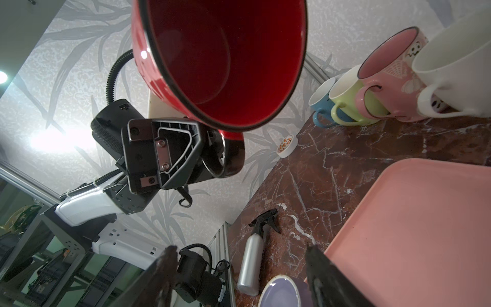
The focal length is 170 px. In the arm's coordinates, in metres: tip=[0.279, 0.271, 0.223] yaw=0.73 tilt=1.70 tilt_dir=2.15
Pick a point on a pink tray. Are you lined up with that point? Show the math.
Pink tray: at (410, 247)
Spot straight below the gripper: below the picture
Offset right in the picture ≈ 0.070 m
Offset up in the picture ≈ 0.093 m
Picture right, in the arm's axes = (cos(yaw), sin(yaw)) = (cos(0.73), sin(0.73)) = (0.745, 0.667)
Picture up, in the arm's axes = (-sin(yaw), cos(yaw)) = (-0.667, 0.745)
Move = offset right × picture right + offset up × picture up = 0.070 × (0.745, 0.667) + 0.093 × (-0.667, 0.745) = (-0.010, 0.116) m
New position = tip + move = (0.279, 0.271) + (-0.010, 0.116) = (0.269, 0.387) m
Length of the move = √((-0.010)² + 0.116²) = 0.116 m
Lined up (within 0.02 m)? 0.116 ≥ 0.02, so no
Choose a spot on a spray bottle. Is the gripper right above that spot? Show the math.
Spray bottle: at (248, 284)
Spot straight below the gripper: below the picture
Offset right in the picture ≈ -0.188 m
Offset up in the picture ≈ 0.203 m
Picture right, in the arm's axes = (cos(yaw), sin(yaw)) = (cos(0.73), sin(0.73)) = (0.745, 0.667)
Picture up, in the arm's axes = (-sin(yaw), cos(yaw)) = (-0.667, 0.745)
Move = offset right × picture right + offset up × picture up = -0.188 × (0.745, 0.667) + 0.203 × (-0.667, 0.745) = (-0.275, 0.026) m
New position = tip + move = (0.279, 0.271) + (-0.275, 0.026) = (0.004, 0.297) m
Length of the move = √((-0.275)² + 0.026²) = 0.276 m
Lined up (within 0.02 m)? 0.276 ≥ 0.02, so no
